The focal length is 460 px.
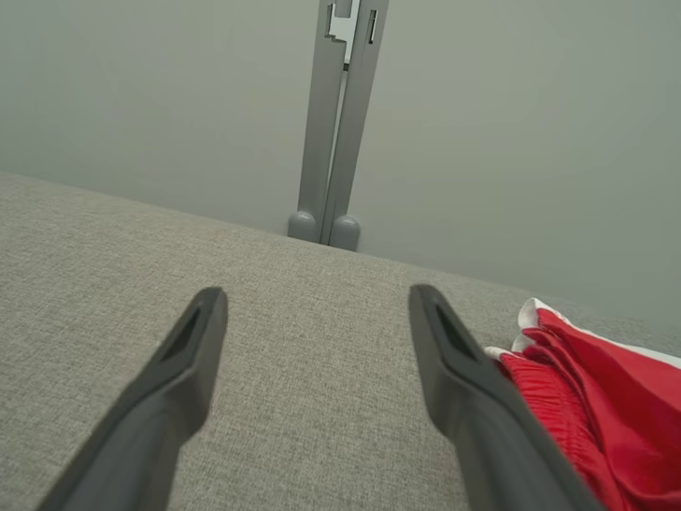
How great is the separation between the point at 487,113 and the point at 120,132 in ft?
1.520

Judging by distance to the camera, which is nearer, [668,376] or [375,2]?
[668,376]

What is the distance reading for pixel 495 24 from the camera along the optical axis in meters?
0.484

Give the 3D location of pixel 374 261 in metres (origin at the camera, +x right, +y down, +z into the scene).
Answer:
(0.023, 0.004, 0.331)

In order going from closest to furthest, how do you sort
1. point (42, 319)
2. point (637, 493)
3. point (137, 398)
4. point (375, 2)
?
point (137, 398) → point (637, 493) → point (42, 319) → point (375, 2)

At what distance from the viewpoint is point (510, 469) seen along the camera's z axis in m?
0.068

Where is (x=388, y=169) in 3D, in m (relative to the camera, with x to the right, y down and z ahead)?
(0.059, -0.109, 0.585)

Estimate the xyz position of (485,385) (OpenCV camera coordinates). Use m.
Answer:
(0.025, 0.022, 0.081)

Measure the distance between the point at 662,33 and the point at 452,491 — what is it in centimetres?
48.2

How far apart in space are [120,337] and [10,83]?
22.13 inches

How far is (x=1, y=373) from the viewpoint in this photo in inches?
7.13

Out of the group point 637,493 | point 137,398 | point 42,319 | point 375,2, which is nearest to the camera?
point 137,398

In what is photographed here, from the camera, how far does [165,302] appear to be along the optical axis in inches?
9.44

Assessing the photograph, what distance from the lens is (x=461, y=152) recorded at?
0.559 m

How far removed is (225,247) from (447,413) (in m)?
0.238

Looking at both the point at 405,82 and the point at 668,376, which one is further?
the point at 405,82

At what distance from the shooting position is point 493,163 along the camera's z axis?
0.558m

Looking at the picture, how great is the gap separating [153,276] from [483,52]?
42.1cm

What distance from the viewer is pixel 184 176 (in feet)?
2.014

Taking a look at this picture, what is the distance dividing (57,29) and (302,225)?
39.0cm

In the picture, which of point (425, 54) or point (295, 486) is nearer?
point (295, 486)

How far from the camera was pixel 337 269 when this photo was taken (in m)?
0.308

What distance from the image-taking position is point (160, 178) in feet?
2.038
